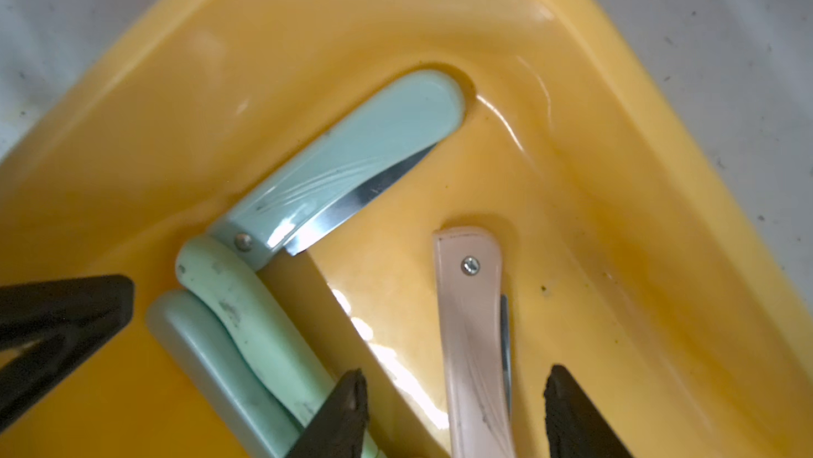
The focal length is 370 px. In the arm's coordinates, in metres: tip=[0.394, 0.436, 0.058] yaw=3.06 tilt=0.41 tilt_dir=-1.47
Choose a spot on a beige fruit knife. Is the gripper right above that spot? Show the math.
Beige fruit knife: at (468, 258)
Spot straight below the gripper: (458, 346)
Offset right in the picture ≈ 0.003 m
Offset up in the picture ≈ 0.027 m
Picture right, in the arm's axes = (cos(yaw), sin(yaw)) = (cos(3.06), sin(3.06)) = (-0.997, 0.082)
Picture up, in the arm's axes = (-sin(yaw), cos(yaw)) = (-0.082, -0.997)
Move = offset right * picture right + offset up * picture up = 0.003 * (-0.997, 0.082) + 0.027 * (-0.082, -0.997) = (-0.005, -0.027) m
New position = tip + move = (0.394, 0.436) + (-0.005, -0.027) = (0.389, 0.409) m
Distance to move = sqrt((-0.005)^2 + (-0.027)^2) = 0.027 m
Lined up (within 0.02 m)? 0.027 >= 0.02, so no
